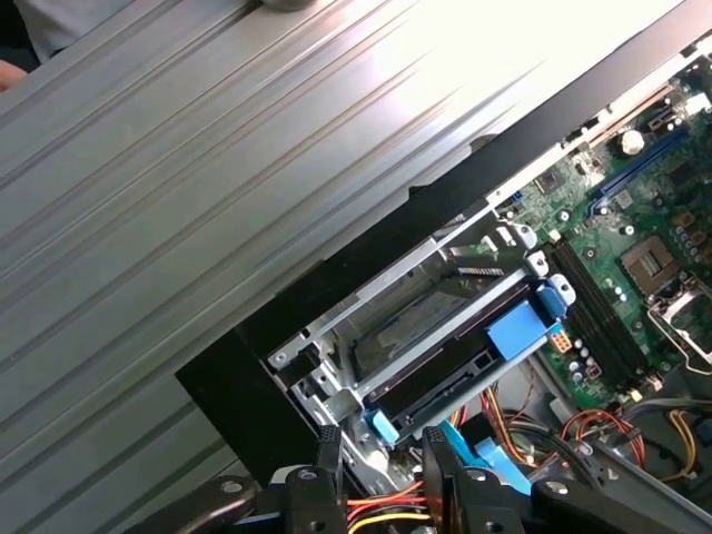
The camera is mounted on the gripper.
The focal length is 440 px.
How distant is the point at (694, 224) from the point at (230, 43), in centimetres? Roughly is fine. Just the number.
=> 42
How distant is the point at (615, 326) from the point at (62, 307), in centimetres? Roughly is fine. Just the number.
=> 46
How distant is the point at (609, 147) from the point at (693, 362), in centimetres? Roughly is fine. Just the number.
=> 19
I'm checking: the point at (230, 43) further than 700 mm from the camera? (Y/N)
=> N.
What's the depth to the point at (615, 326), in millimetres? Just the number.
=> 362
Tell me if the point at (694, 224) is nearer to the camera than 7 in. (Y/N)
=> N.
